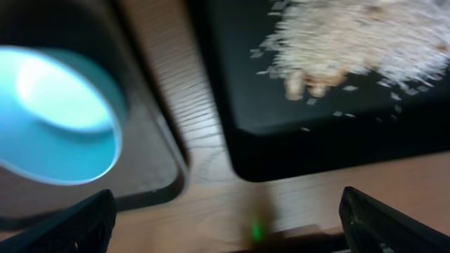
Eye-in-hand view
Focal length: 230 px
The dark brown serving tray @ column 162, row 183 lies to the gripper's left.
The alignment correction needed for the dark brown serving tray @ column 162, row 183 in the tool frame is 0.073 metres to the left and 0.104 metres down.
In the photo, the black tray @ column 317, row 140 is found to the right of the gripper.
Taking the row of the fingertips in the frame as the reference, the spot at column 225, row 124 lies above it.
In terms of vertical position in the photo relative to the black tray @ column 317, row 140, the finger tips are further down.
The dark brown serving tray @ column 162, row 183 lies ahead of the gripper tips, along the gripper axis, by 0.145 metres.
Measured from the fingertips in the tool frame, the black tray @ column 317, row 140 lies 0.094 metres to the right, 0.038 metres down and 0.131 metres forward.
